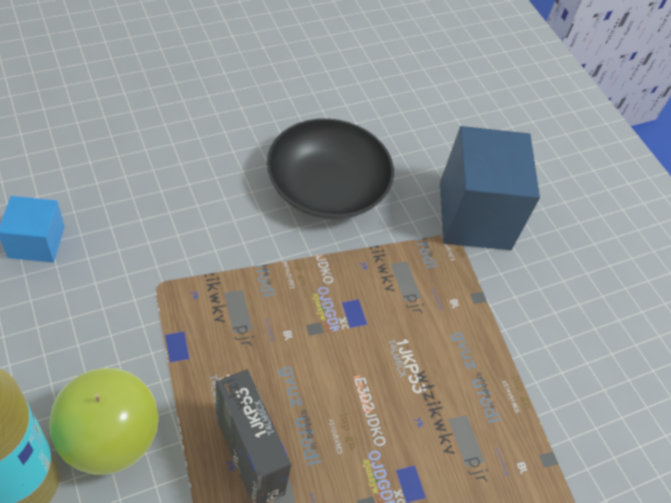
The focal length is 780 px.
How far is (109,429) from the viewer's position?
551 millimetres

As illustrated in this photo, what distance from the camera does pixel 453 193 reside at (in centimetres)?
73.7

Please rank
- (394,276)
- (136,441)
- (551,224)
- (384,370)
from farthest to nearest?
(551,224) > (394,276) > (384,370) > (136,441)

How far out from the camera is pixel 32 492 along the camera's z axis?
547 millimetres

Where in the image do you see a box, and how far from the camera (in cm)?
(252,438), 55.3 cm

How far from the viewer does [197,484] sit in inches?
23.73

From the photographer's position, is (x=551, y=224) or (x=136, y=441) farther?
(x=551, y=224)

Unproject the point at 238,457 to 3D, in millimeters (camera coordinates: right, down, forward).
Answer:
(-74, 156, 590)

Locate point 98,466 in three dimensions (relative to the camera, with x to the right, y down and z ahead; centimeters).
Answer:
(-17.0, 15.4, 55.8)

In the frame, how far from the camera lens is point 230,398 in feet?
1.86

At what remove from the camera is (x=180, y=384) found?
2.124ft

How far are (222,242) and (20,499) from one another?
28.7 centimetres

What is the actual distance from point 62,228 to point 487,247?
40.3 cm

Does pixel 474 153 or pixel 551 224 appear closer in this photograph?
pixel 474 153

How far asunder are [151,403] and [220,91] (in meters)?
0.39

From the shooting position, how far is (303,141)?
2.616ft

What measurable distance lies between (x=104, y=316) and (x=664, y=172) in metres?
0.61

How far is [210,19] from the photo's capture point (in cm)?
90.7

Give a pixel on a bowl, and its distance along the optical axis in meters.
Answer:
(330, 168), 0.796 meters
